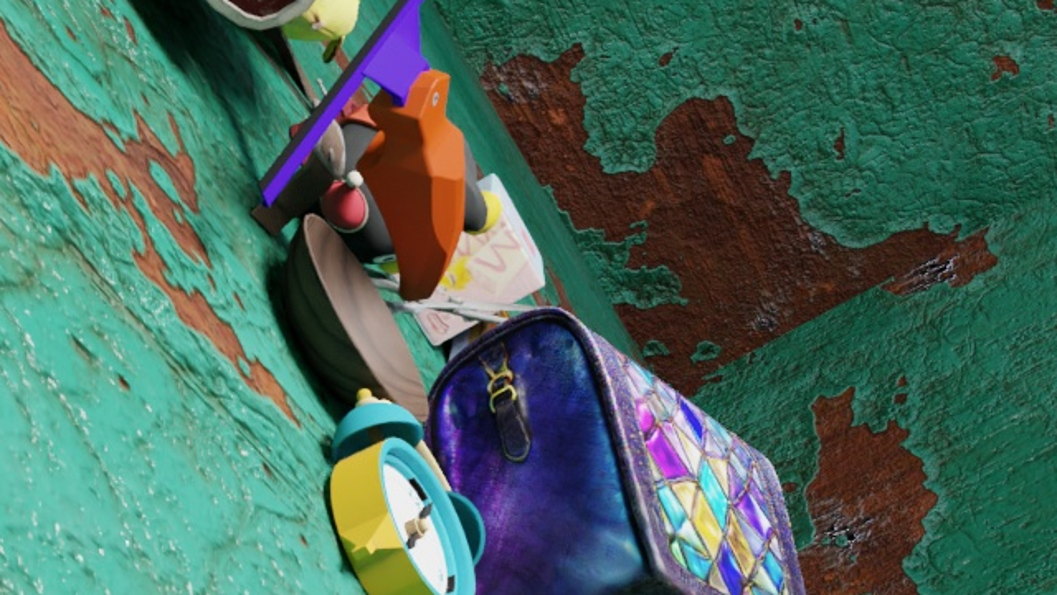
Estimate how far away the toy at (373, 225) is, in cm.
90.9
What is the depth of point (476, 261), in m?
1.067
